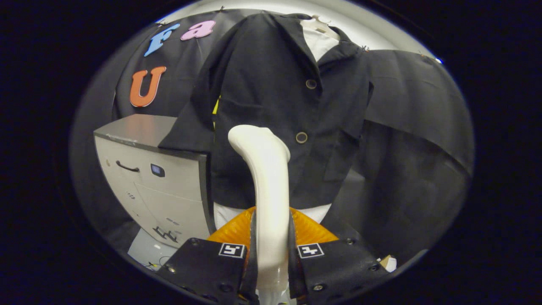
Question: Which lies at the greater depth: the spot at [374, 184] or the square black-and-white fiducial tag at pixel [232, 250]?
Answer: The spot at [374, 184]

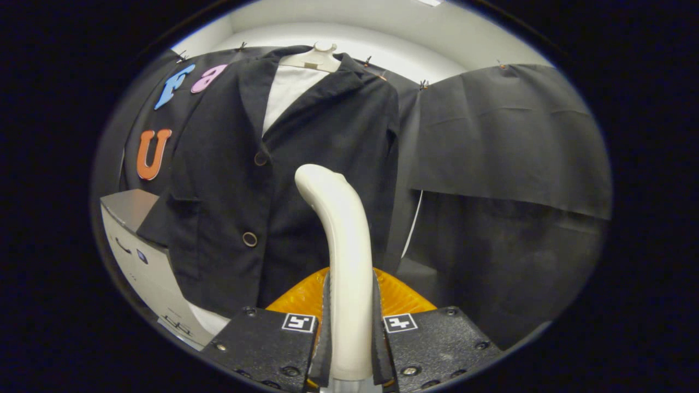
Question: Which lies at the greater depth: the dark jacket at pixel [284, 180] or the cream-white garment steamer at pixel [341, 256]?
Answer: The dark jacket

